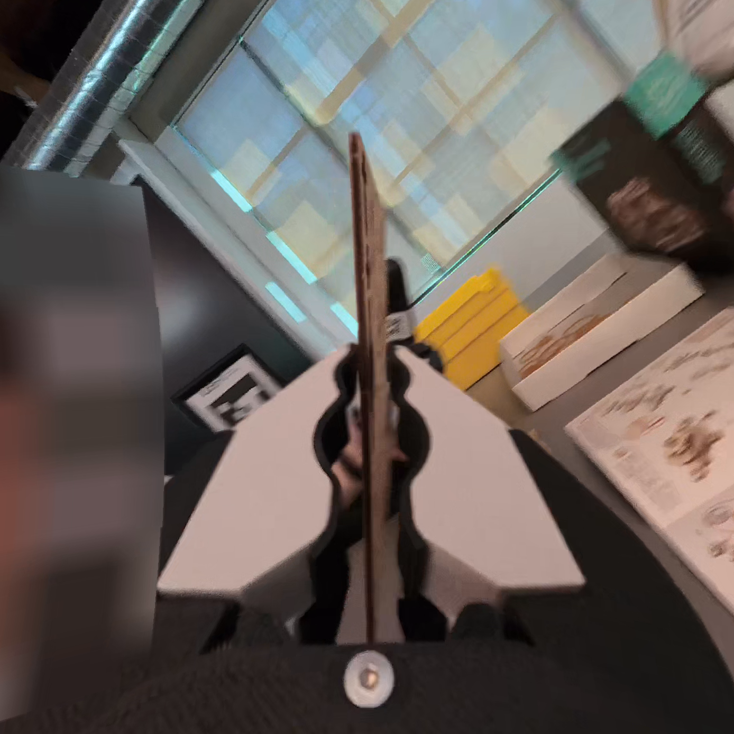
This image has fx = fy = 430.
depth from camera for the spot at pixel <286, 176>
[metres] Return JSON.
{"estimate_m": 3.043}
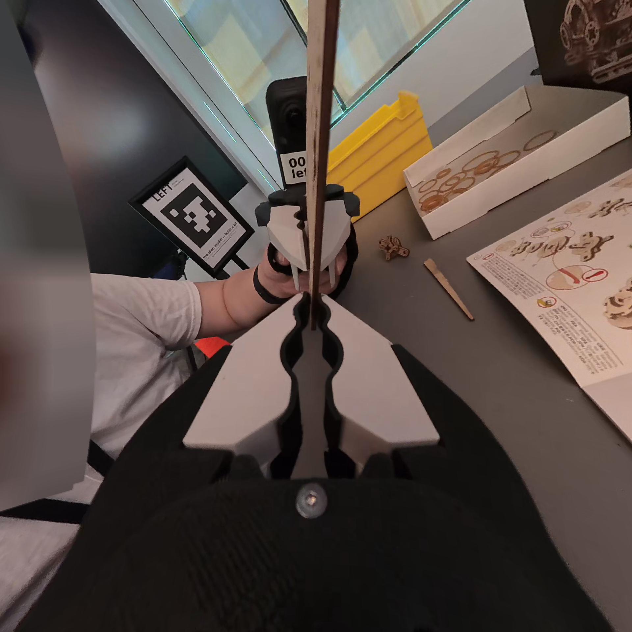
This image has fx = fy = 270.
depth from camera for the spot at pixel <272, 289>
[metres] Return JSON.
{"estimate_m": 0.356}
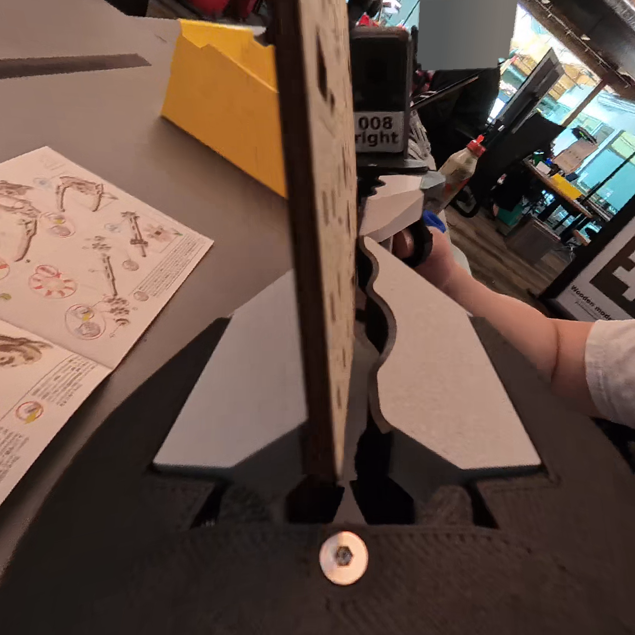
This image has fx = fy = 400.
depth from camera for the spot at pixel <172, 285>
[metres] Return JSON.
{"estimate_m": 0.298}
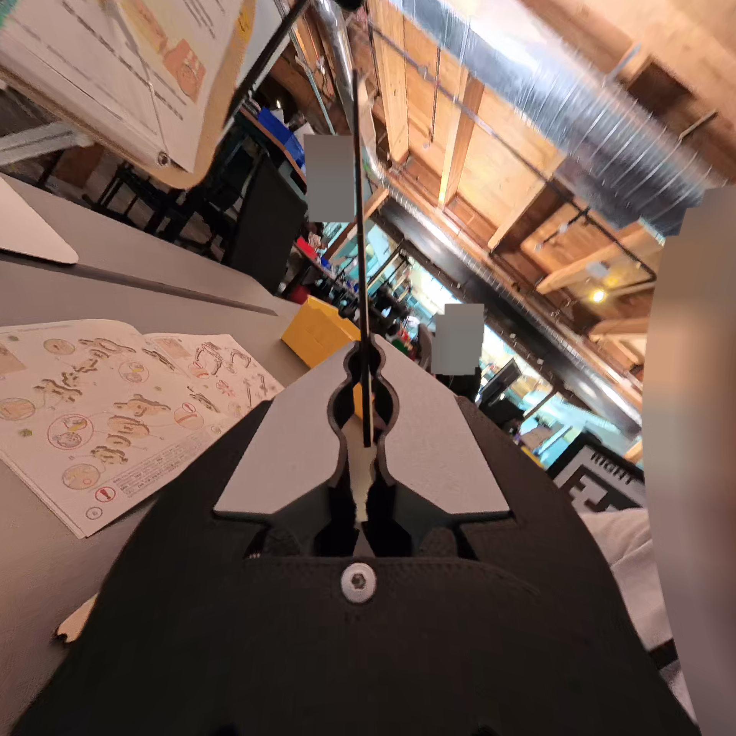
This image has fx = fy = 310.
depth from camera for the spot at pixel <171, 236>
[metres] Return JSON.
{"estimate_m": 2.279}
